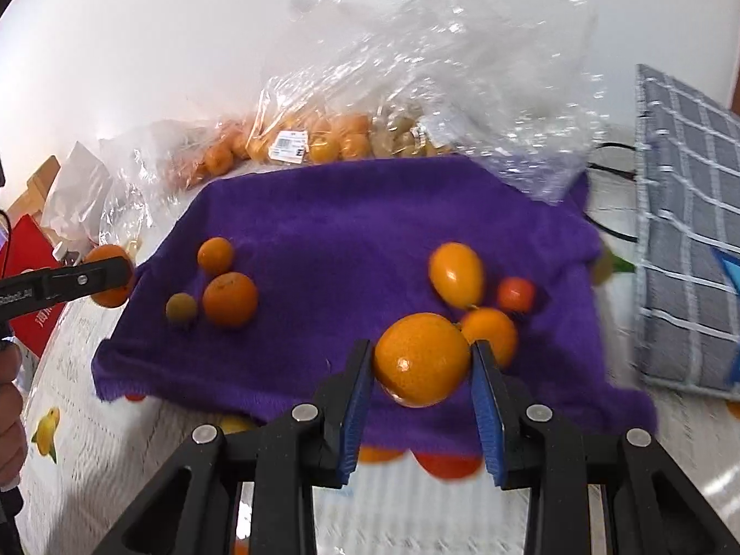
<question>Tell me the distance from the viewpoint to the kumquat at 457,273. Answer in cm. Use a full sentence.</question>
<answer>Seen from the camera, the kumquat at 457,273 lies at a depth of 19.4 cm.</answer>
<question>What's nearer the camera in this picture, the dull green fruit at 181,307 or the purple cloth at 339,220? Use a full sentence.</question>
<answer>Between the purple cloth at 339,220 and the dull green fruit at 181,307, the nearer to the camera turns out to be the dull green fruit.</answer>
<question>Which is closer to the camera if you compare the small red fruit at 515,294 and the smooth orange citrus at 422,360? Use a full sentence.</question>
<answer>The nearer to the camera, of the small red fruit at 515,294 and the smooth orange citrus at 422,360, is the smooth orange citrus.</answer>
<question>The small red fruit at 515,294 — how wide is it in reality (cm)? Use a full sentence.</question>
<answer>The width of the small red fruit at 515,294 is 2.3 cm.</answer>
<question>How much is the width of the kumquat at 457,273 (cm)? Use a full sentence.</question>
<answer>A gripper closing on the kumquat at 457,273 needs an opening of about 3.4 cm.</answer>
